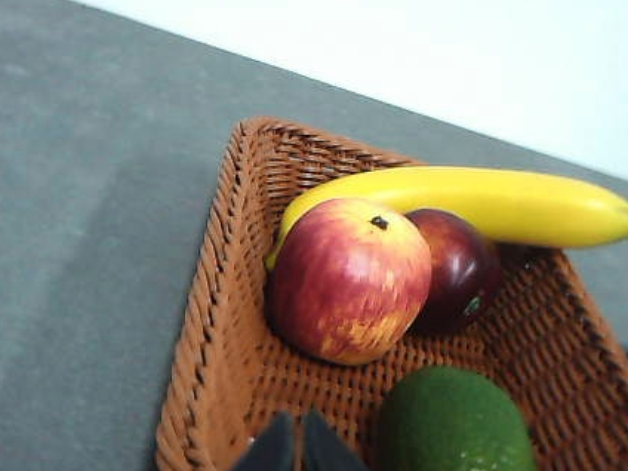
**How far sideways must you move the gripper to be aligned with the banana near x=473, y=203? (in cm)**
right: 9.5 centimetres

**What move do the gripper fingers need, in their own frame, to reach the avocado near x=461, y=464? (in cm)**
right: 5.2 centimetres, down: 6.4 centimetres, forward: 7.7 centimetres

**Sideways move to line up with the plum near x=461, y=268, please. (in cm)**
right: 8.0 centimetres

**What's the forward offset of the brown woven basket near x=211, y=360 from the fingertips along the tool axis? (in cm)**
approx. 8.7 centimetres

**Determine how far the end effector tips are from the apple near x=347, y=280. (in cm)**
approx. 16.0 centimetres

**Gripper pointing at the brown woven basket near x=211, y=360 with under 3 centimetres of offset from its axis? (Y/N)**
N

